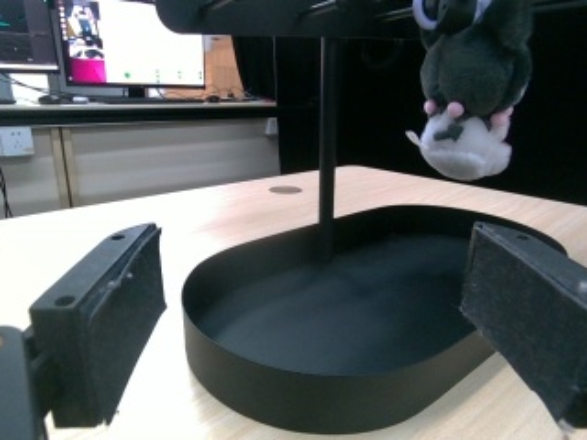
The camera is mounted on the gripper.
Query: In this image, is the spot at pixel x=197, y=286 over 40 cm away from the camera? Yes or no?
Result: No.
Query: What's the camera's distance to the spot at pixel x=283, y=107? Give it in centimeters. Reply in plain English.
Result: Measured from the camera, the spot at pixel x=283, y=107 is 157.2 cm away.
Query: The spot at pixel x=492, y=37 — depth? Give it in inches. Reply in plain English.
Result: The camera sees the spot at pixel x=492, y=37 at a depth of 9.5 in.
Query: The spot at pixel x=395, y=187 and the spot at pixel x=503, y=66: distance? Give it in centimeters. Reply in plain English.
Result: Taking depth into account, the spot at pixel x=395, y=187 and the spot at pixel x=503, y=66 are 39.6 cm apart.
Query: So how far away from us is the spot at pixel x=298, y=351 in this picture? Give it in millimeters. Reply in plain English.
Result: The distance from the camera to the spot at pixel x=298, y=351 is 219 mm.
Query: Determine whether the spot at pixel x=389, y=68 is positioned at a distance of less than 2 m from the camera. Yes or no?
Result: Yes.
